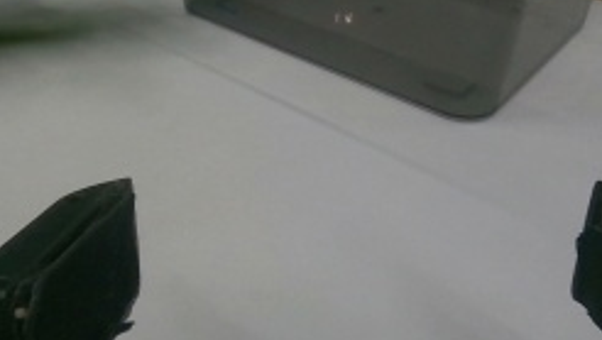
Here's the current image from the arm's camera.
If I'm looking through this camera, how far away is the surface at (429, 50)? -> 25.0 cm
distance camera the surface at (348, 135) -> 25.4 cm
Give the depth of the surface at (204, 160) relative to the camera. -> 24.1 cm
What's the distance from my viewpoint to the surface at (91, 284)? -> 7.5 cm
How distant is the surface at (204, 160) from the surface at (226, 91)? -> 5.8 cm
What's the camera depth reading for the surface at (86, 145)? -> 25.0 cm
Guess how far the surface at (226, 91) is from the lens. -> 28.5 cm
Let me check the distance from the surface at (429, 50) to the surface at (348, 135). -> 5.5 cm
